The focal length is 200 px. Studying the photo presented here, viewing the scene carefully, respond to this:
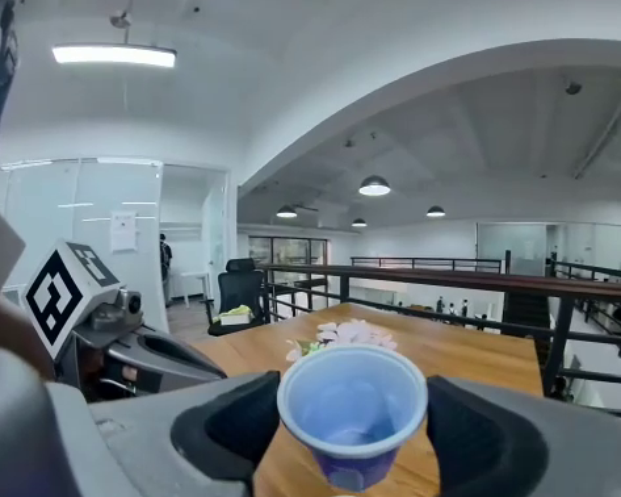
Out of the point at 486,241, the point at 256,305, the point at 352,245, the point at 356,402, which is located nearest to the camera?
the point at 356,402

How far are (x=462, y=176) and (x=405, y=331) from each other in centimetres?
553.0

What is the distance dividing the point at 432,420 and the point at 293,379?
68mm

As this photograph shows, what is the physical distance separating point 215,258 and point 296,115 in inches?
94.99

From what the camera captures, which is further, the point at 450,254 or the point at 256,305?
the point at 450,254

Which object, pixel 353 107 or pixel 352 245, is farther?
pixel 352 245

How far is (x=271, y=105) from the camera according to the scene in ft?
8.103

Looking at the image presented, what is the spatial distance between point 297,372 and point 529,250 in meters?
6.418

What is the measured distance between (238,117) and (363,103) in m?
2.324

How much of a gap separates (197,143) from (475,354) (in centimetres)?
350.1

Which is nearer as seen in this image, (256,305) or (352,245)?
(256,305)

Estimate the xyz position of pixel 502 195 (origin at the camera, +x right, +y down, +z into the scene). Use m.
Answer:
(4.732, -1.566, 3.645)

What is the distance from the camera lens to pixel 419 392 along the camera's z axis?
6.6 centimetres

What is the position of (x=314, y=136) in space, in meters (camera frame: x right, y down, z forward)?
(0.009, -1.018, 1.738)

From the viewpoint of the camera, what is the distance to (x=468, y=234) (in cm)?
447.5

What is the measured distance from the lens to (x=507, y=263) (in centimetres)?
358.3

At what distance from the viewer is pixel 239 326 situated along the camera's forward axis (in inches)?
71.76

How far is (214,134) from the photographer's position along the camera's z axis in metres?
2.692

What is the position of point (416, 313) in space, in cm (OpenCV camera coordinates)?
(56.3, 34.1, 92.3)

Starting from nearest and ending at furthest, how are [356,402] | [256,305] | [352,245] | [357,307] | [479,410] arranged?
1. [479,410]
2. [356,402]
3. [357,307]
4. [256,305]
5. [352,245]

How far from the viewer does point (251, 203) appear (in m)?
5.479

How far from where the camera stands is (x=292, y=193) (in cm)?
595.3

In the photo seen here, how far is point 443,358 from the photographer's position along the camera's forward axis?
1.505ft
